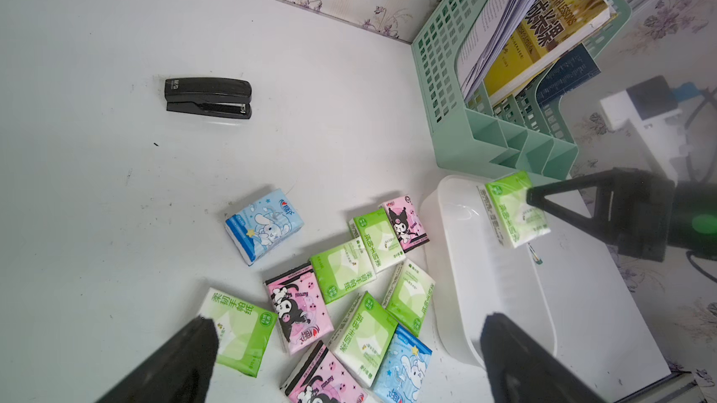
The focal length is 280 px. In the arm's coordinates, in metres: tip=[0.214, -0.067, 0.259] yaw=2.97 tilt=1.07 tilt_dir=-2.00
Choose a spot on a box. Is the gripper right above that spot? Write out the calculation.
Box: pixel (245, 323)
Where the gripper would land: (252, 343)
Offset right in the picture: about -0.010 m
Offset up in the picture: about 0.017 m
Picture right, in the arm's axes = (cos(yaw), sin(yaw)) = (cos(2.97), sin(2.97)) = (-0.985, 0.171)
Picture up, in the arm's axes = (-sin(yaw), cos(yaw)) = (-0.171, -0.985)
Move = offset right * picture right + offset up * picture up = -0.010 * (-0.985, 0.171) + 0.017 * (-0.171, -0.985) = (0.007, -0.018) m
Target = tip + move = (0.214, -0.067) + (0.007, -0.018) = (0.221, -0.085) m
Length of the move = sqrt(0.007^2 + (-0.018)^2) = 0.019 m
Lined up (within 0.02 m)? 0.019 < 0.02, so yes
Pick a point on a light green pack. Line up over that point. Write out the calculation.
Light green pack: pixel (408, 296)
Where the gripper would land: (252, 343)
Offset right in the picture: about 0.180 m
Offset up in the picture: about 0.049 m
Picture right, in the arm's axes = (cos(yaw), sin(yaw)) = (cos(2.97), sin(2.97)) = (-0.985, 0.171)
Picture up, in the arm's axes = (-sin(yaw), cos(yaw)) = (-0.171, -0.985)
Move = offset right * picture right + offset up * picture up = 0.180 * (-0.985, 0.171) + 0.049 * (-0.171, -0.985) = (-0.186, -0.017) m
Target = tip + move = (0.214, -0.067) + (-0.186, -0.017) = (0.028, -0.084) m
Length of the move = sqrt((-0.186)^2 + (-0.017)^2) = 0.187 m
Lined up before moving (within 0.02 m)? 0.187 >= 0.02, so no
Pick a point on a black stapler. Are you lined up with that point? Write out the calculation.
Black stapler: pixel (217, 97)
Where the gripper would land: (252, 343)
Offset right in the picture: about -0.088 m
Offset up in the picture: about 0.257 m
Picture right, in the arm's axes = (cos(yaw), sin(yaw)) = (cos(2.97), sin(2.97)) = (-0.985, 0.171)
Picture up, in the arm's axes = (-sin(yaw), cos(yaw)) = (-0.171, -0.985)
Move = offset right * picture right + offset up * picture up = -0.088 * (-0.985, 0.171) + 0.257 * (-0.171, -0.985) = (0.043, -0.268) m
Target = tip + move = (0.214, -0.067) + (0.043, -0.268) = (0.257, -0.335) m
Length of the move = sqrt(0.043^2 + (-0.268)^2) = 0.271 m
Lined up (within 0.02 m)? 0.271 >= 0.02, so no
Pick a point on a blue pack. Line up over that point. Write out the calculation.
Blue pack: pixel (265, 223)
Where the gripper would land: (252, 343)
Offset right in the picture: about -0.006 m, ignoring height (the point only appears right of the landing spot because of the viewpoint)
Offset up in the picture: about 0.114 m
Picture right, in the arm's axes = (cos(yaw), sin(yaw)) = (cos(2.97), sin(2.97)) = (-0.985, 0.171)
Picture up, in the arm's axes = (-sin(yaw), cos(yaw)) = (-0.171, -0.985)
Move = offset right * picture right + offset up * picture up = -0.006 * (-0.985, 0.171) + 0.114 * (-0.171, -0.985) = (-0.014, -0.113) m
Target = tip + move = (0.214, -0.067) + (-0.014, -0.113) = (0.200, -0.180) m
Length of the move = sqrt((-0.014)^2 + (-0.113)^2) = 0.114 m
Lined up before moving (within 0.02 m)? 0.114 >= 0.02, so no
